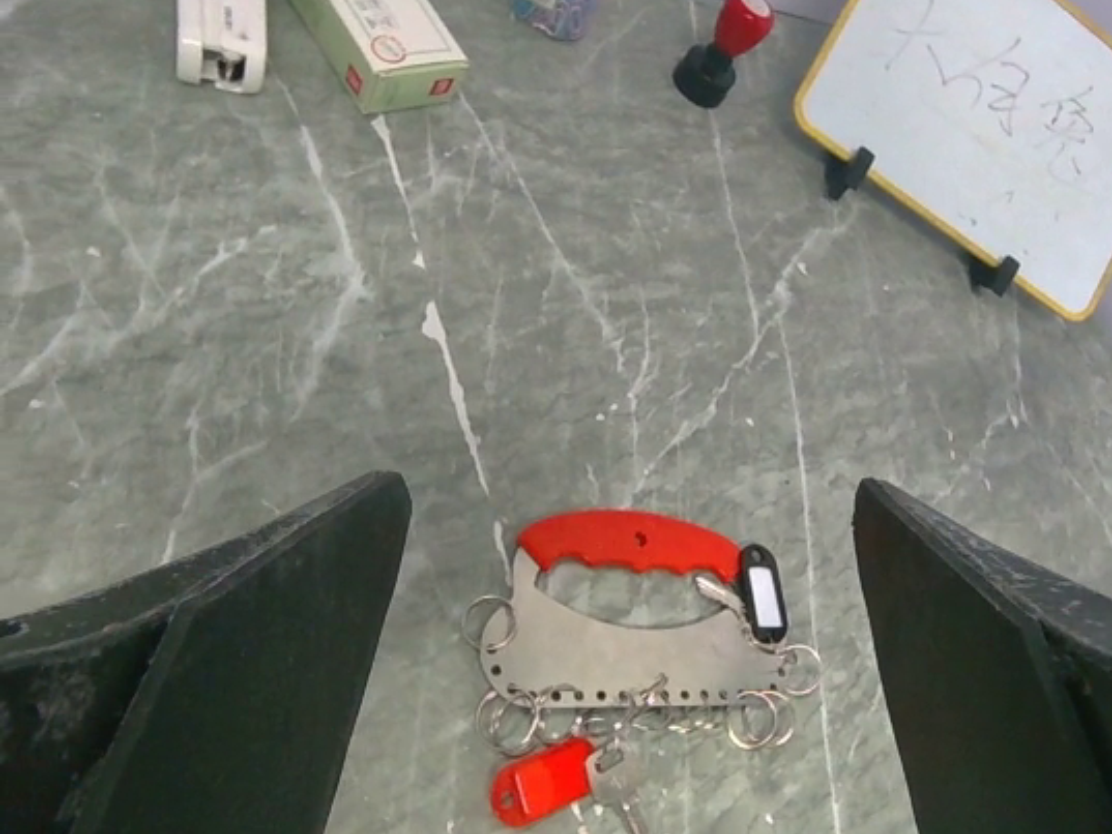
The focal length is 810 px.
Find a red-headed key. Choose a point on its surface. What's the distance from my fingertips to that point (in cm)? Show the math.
Where the fingertips would meet: at (667, 498), depth ≈ 14.9 cm
Red-headed key: at (535, 785), depth ≈ 30.3 cm
Forward = object depth - fingertip depth = 30.3 - 14.9 = 15.4 cm
Right of the fingertips ≈ -4.8 cm
Down from the fingertips ≈ 12.8 cm
Straight-line distance = √(forward² + right² + down²) = √(15.4² + (-4.8)² + 12.8²) = 20.6 cm
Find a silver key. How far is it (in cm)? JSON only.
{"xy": [613, 768], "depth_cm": 32.7}
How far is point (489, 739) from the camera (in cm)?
31.1
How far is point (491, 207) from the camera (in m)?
0.436
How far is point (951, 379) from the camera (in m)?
0.568
